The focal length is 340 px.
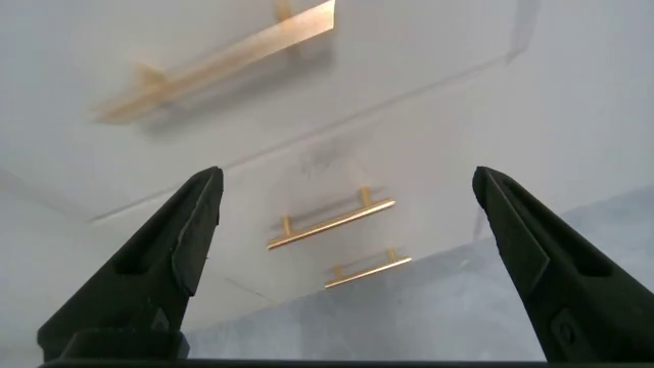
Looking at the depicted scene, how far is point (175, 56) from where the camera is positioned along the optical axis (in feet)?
0.645

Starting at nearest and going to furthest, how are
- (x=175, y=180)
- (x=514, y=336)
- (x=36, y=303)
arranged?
(x=175, y=180) < (x=36, y=303) < (x=514, y=336)

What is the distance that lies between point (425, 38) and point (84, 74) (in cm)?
21.5

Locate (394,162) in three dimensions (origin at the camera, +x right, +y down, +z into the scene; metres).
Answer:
(0.069, -0.021, 0.331)

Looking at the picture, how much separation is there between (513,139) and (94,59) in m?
0.370

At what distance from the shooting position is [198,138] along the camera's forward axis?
25.2 centimetres

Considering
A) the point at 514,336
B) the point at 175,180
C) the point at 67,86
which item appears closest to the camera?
the point at 67,86

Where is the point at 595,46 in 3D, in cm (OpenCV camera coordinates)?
(22.3, -11.3, 27.2)

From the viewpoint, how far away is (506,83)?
0.282m

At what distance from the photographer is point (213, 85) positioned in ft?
0.717

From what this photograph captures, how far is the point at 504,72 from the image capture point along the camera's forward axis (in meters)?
0.270

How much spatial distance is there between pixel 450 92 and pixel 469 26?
5.8cm

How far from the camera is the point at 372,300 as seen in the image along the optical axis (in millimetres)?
782

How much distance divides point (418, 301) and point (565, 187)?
395 mm

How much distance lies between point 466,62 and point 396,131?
7.7 cm

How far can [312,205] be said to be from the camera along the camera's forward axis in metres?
0.360

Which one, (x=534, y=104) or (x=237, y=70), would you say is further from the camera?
(x=534, y=104)

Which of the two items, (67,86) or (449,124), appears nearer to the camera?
(67,86)

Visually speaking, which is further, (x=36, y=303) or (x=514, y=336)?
(x=514, y=336)

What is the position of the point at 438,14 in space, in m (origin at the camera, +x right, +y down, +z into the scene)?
(0.074, -0.110, 0.215)

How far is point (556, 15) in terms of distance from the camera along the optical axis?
9.38 inches

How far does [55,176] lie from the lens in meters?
0.252

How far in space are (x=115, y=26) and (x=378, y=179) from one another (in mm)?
253
